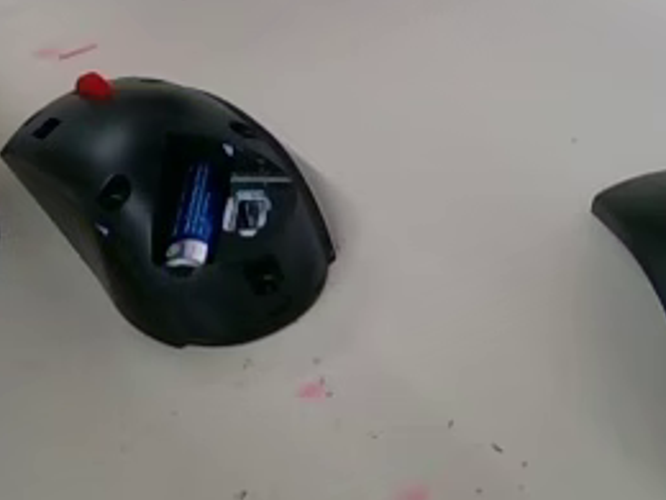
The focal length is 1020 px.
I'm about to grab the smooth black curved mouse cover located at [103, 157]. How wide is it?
5.8cm.
